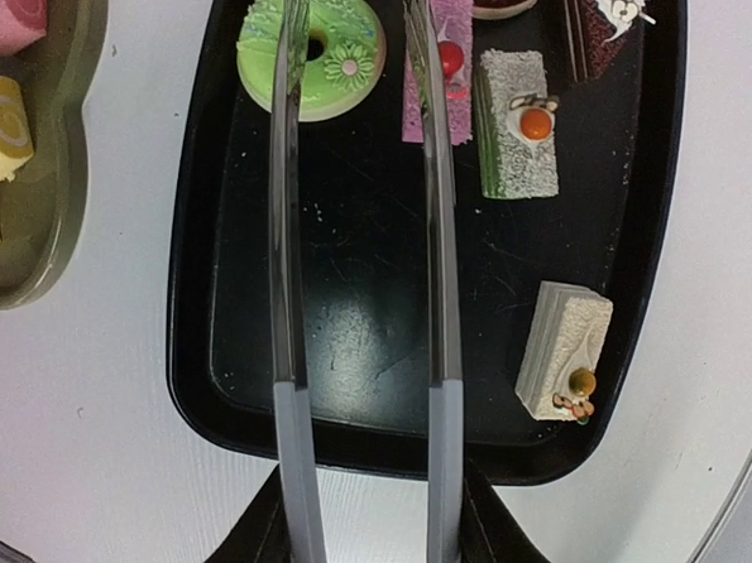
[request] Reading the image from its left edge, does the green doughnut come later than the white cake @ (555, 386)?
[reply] no
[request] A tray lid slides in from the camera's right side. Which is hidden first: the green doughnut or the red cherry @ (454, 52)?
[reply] the red cherry
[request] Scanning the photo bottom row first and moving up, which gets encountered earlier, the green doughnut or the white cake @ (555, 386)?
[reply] the white cake
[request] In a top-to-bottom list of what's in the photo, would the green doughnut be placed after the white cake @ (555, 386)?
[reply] no
